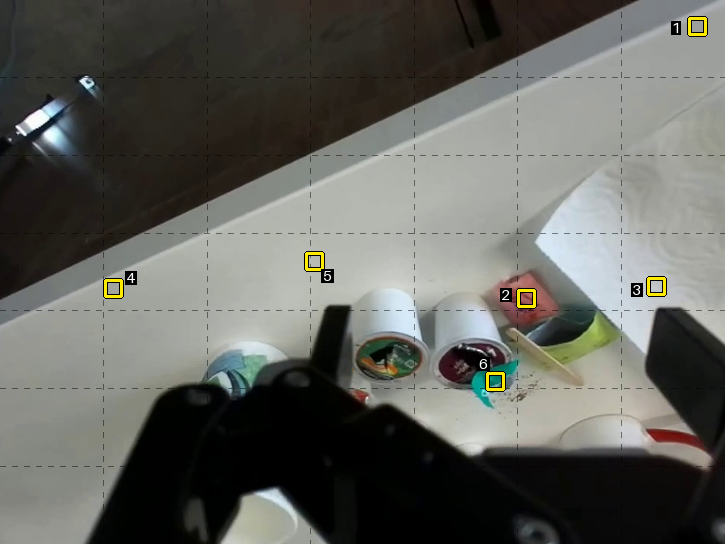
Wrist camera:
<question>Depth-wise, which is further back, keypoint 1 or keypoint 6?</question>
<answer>keypoint 6</answer>
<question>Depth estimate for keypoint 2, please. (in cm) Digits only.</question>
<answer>34.7</answer>
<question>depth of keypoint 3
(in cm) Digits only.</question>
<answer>34.3</answer>
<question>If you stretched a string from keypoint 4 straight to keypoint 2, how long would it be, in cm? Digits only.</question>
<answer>26.0</answer>
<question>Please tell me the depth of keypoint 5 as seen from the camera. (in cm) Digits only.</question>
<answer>33.9</answer>
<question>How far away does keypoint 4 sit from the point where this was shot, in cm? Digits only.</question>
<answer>35.8</answer>
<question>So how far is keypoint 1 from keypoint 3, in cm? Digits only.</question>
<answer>16.1</answer>
